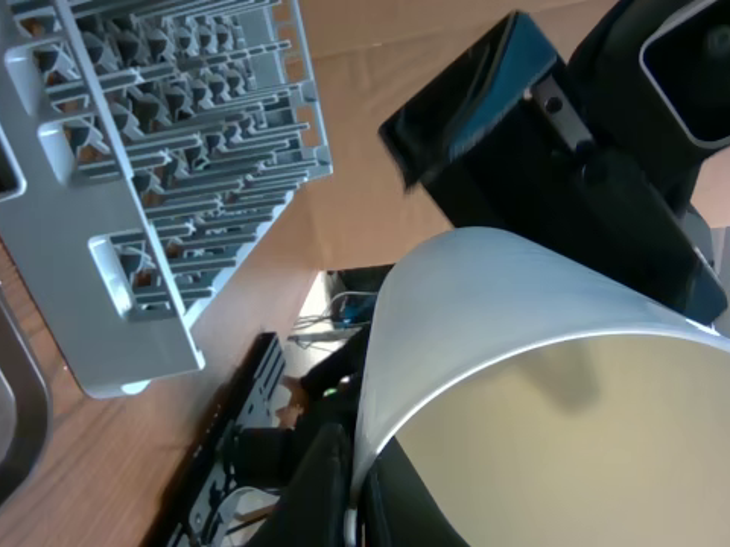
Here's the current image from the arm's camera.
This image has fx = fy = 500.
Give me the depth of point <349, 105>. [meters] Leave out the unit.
0.896
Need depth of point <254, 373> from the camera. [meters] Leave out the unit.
0.618
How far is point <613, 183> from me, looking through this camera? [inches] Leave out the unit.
6.9
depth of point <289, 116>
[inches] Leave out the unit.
28.2
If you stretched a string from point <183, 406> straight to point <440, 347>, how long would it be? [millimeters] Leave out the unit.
460
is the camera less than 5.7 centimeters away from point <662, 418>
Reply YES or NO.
NO
